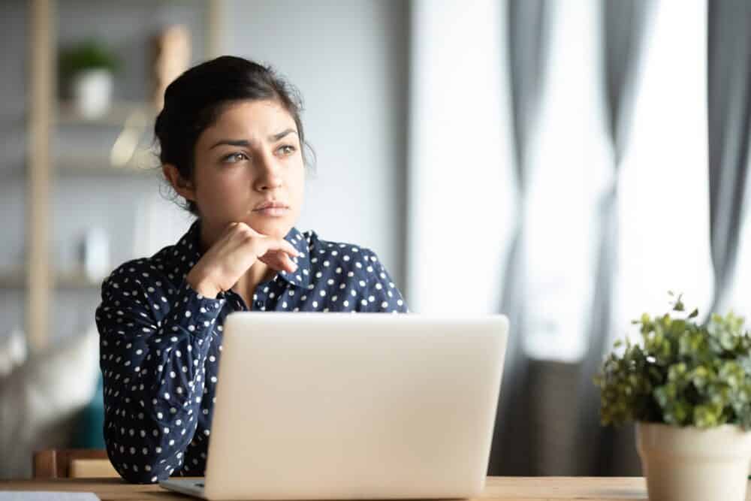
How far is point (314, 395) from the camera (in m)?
2.99
